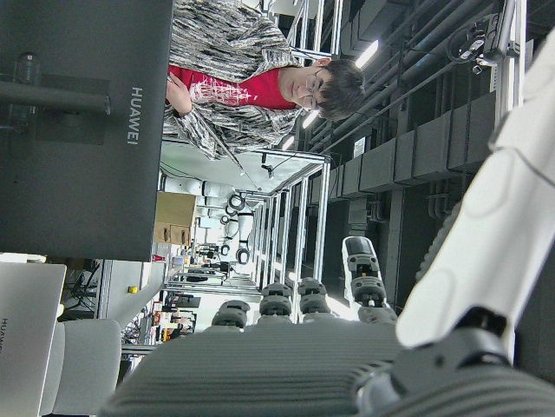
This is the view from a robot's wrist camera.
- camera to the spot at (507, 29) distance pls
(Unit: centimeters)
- Relative to the camera, the spot at (507, 29) sits at a depth of 67.4 cm.
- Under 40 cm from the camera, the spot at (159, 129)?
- No
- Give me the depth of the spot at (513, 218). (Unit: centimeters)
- The camera is separated from the spot at (513, 218) by 8.3 cm.
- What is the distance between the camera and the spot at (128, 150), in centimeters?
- The distance from the camera to the spot at (128, 150) is 73.6 cm.
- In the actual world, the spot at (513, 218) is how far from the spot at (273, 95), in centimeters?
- Taking depth into account, the spot at (513, 218) and the spot at (273, 95) are 151.4 cm apart.
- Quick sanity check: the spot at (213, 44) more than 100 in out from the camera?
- No
